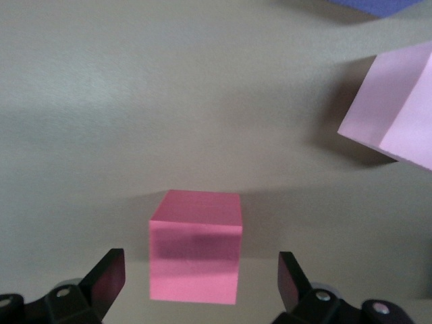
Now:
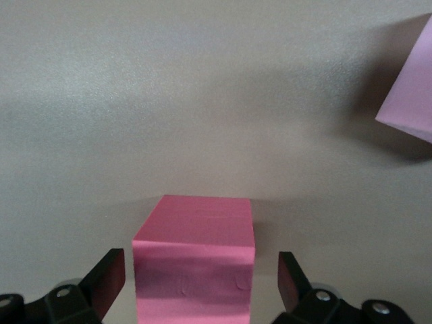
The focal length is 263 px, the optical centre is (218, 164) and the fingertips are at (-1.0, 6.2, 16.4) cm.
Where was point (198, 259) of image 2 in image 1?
[199, 235]
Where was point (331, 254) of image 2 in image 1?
[304, 240]
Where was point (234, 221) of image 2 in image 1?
[227, 209]
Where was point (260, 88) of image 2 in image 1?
[248, 106]
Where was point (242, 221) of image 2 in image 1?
[233, 209]
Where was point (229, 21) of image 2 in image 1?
[225, 54]
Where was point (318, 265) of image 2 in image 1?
[294, 249]
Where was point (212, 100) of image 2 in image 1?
[210, 114]
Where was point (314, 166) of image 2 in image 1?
[291, 168]
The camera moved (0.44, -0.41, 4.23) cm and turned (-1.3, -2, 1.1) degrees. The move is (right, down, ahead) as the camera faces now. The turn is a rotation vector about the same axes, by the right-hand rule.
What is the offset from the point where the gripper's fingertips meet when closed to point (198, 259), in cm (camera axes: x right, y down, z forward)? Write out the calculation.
Same point in image 1: (199, 235)
Lens distortion: small
Corrected for the turn = (199, 235) rotated by (1.3, 2, -1.1) degrees = (210, 229)
Disparity in y = 229 − 259 = -30 px
Pixels from centre = 229 − 164 = 65 px
Depth = (focal length × move down − pixels from centre × move ahead) / disparity = (263 × (-0.41) − 65 × 4.23) / (-30) = (-107.83 − 274.95) / (-30) = -382.78 / (-30) = 12.8 cm
Right of the camera = (x − centre x) × depth / focal length = (198 − 218) × 12.8 / 263 = -1.0 cm
Down from the camera = (y − centre y) × depth / focal length = (259 − 164) × 12.8 / 263 = 4.6 cm
From the fingertips = (right, down, depth) − fingertips = (-1.0, 4.6, 12.8) − (-1.0, 6.2, 16.4) = (0.0, -1.6, -3.6) cm
Between the fingers? no
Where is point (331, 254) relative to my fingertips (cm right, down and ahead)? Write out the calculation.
Same point in image 1: (304, 240)
Lens distortion: small
Corrected for the turn = (304, 240) rotated by (1.3, 2, -1.1) degrees = (315, 233)
Disparity in y = 233 − 254 = -21 px
Pixels from centre = 233 − 164 = 69 px
Depth = (focal length × move down − pixels from centre × move ahead) / disparity = (263 × (-0.41) − 69 × 4.23) / (-21) = (-107.83 − 291.87) / (-21) = -399.7 / (-21) = 19.0 cm
Right of the camera ≈ 8.3 cm
Down from the camera ≈ 6.6 cm
From the fingertips = (right, down, depth) − fingertips = (8.3, 6.6, 19.0) − (-1.0, 6.2, 16.4) = (9.3, 0.4, 2.6) cm
Between the fingers? no
